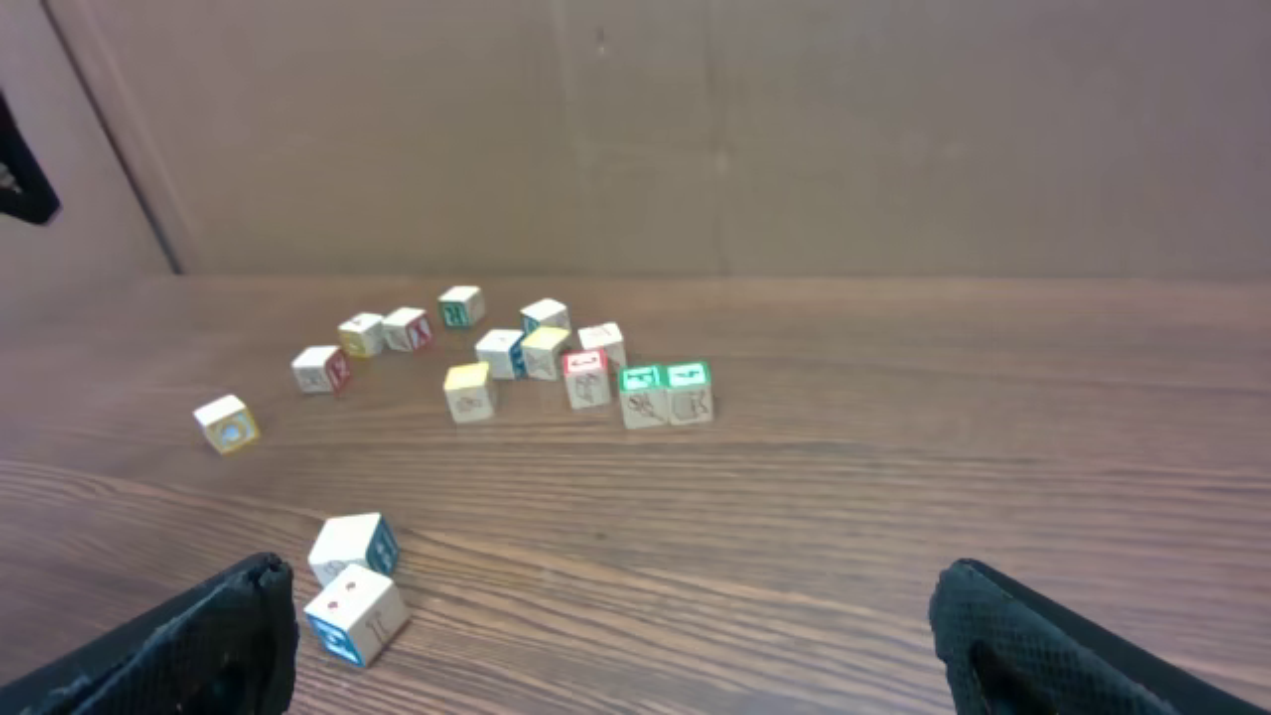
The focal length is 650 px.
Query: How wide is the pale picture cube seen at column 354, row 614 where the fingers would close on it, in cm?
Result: 4.2 cm
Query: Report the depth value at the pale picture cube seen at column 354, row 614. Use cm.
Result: 29.4 cm
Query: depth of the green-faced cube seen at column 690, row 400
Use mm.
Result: 427 mm
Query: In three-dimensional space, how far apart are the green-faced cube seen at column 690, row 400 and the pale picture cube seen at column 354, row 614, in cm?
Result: 23.1 cm
